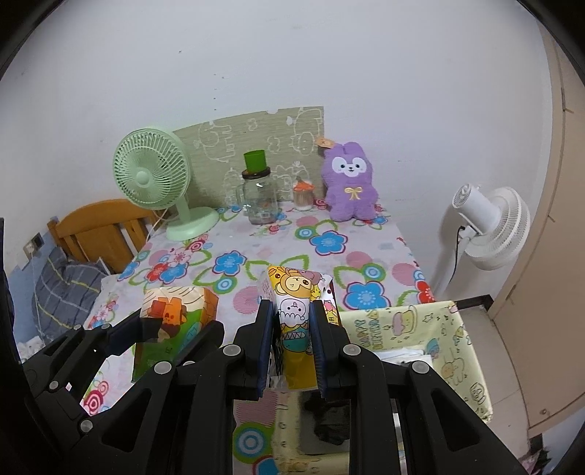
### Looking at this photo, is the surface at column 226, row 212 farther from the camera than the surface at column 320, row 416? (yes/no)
Yes.

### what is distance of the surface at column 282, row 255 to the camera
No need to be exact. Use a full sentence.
The camera sees the surface at column 282, row 255 at a depth of 472mm.

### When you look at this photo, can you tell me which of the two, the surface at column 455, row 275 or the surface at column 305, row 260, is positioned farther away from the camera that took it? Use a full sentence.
Comparing how far the surface at column 455, row 275 and the surface at column 305, row 260 are from the camera, the farther is the surface at column 455, row 275.

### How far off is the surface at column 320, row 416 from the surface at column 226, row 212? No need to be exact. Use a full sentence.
The direct distance between the surface at column 226, row 212 and the surface at column 320, row 416 works out to 609mm.

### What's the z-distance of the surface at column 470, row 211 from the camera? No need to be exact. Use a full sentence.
The surface at column 470, row 211 sits 493mm from the camera.

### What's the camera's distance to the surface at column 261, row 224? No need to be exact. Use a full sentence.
The surface at column 261, row 224 sits 586mm from the camera.

